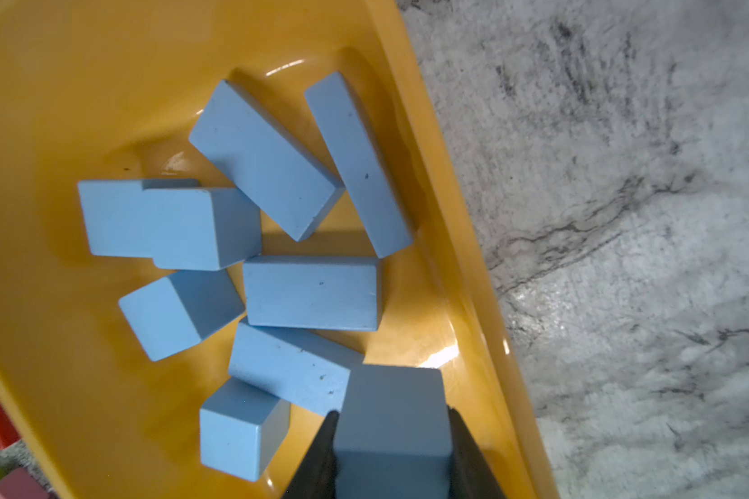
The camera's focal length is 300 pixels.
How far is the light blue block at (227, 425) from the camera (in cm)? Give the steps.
Real size ≈ 3.9 cm
Opposite edges: (200, 413), (278, 447)
Size in pixels = √((278 − 200)² + (447 − 413)²) = 85 px
Distance from the camera = focal length × real size ÷ size in pixels = 300 × 3.9 ÷ 85 = 13.8 cm
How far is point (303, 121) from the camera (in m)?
0.13
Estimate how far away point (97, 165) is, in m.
0.13
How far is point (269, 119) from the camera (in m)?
0.12
